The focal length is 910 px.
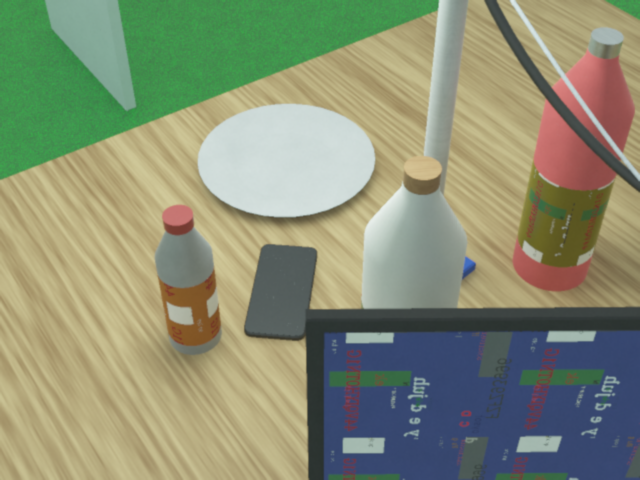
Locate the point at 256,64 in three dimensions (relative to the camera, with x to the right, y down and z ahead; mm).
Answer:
(-197, -543, 2827)

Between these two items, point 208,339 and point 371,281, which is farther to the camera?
point 208,339

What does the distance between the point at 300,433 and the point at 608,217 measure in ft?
1.623

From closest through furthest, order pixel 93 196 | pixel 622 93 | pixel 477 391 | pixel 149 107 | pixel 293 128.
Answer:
1. pixel 477 391
2. pixel 622 93
3. pixel 93 196
4. pixel 293 128
5. pixel 149 107

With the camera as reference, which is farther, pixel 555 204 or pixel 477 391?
pixel 555 204

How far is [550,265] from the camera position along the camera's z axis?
1025 mm

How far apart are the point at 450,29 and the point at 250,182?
0.416m

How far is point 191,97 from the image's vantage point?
2704 mm

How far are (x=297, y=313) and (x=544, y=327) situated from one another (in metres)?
0.598

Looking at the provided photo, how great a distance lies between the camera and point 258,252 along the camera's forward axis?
1097 mm

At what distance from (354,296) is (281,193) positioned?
0.195 meters

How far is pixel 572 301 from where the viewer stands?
104.1 cm

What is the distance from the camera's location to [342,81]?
135.2 centimetres

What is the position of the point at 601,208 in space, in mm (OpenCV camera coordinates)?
(300, -34, 974)

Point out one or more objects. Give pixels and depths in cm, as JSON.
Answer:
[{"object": "bottle", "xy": [187, 284], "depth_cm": 90.9}, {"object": "plate", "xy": [286, 160], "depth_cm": 121.5}]

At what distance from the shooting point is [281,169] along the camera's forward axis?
120.1 cm

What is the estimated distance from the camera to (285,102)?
1.314 meters

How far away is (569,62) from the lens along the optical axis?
1387 mm
